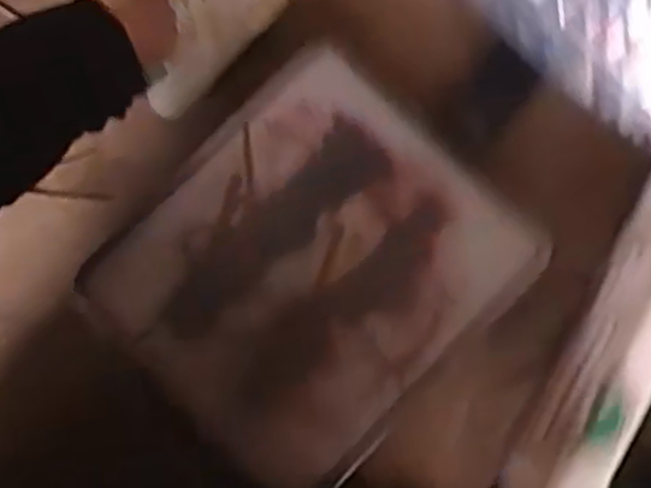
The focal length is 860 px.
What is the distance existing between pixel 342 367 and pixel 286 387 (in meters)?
0.050

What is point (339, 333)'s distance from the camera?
739 millimetres

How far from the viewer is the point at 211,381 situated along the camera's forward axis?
0.716m

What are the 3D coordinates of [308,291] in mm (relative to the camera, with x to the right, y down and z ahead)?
(-15, 41, 745)

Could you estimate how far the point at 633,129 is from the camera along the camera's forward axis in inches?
22.11

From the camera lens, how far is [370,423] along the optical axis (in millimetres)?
714

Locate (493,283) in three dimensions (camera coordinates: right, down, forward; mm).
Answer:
(146, 34, 744)

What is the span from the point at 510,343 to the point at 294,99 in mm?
290

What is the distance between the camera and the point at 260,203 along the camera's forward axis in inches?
29.80

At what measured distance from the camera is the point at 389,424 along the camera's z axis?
2.362 feet

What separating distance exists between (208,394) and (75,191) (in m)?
0.268

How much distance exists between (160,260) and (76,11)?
0.216m

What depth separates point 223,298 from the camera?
2.425 feet

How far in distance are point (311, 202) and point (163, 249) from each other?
13.6 cm

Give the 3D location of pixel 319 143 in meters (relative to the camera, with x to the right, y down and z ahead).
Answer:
(-0.005, -0.090, 0.770)

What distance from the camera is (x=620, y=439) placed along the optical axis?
0.463 metres

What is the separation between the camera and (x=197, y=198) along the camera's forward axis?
755 millimetres

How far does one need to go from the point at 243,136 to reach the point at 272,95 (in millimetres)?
45
